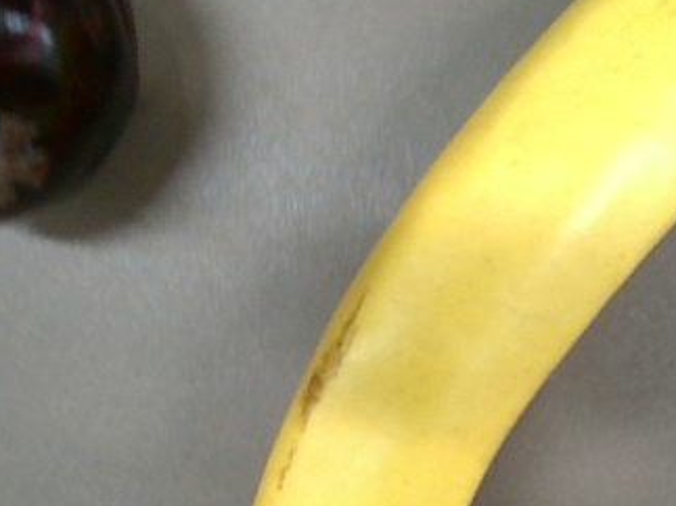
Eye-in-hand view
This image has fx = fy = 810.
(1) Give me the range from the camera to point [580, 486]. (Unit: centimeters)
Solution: The distance from the camera to point [580, 486] is 15.8 cm.
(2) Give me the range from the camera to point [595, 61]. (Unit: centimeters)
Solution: The distance from the camera to point [595, 61] is 11.8 cm.
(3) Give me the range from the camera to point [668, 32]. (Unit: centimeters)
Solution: The distance from the camera to point [668, 32] is 11.6 cm.
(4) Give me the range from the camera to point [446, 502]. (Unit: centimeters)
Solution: The distance from the camera to point [446, 502] is 12.3 cm.
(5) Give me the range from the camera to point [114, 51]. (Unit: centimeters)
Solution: The distance from the camera to point [114, 51] is 14.2 cm.
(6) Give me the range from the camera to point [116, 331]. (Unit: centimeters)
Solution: The distance from the camera to point [116, 331] is 17.6 cm.
